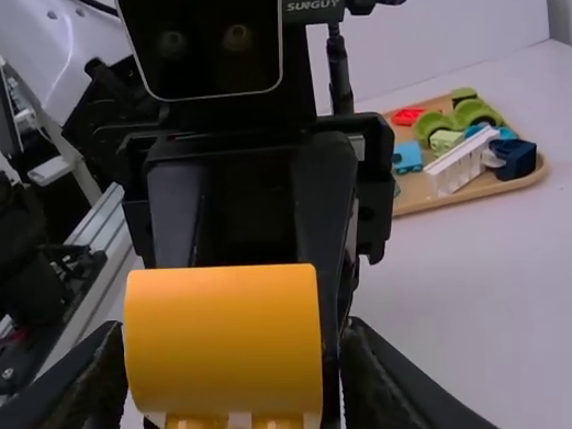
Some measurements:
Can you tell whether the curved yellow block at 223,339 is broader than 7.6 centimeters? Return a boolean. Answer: false
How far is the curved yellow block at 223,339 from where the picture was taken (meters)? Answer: Estimated at 0.08 meters.
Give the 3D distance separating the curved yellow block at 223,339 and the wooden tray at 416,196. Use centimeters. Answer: roughly 44 centimeters
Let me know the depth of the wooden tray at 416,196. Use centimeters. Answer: Approximately 47 centimeters.
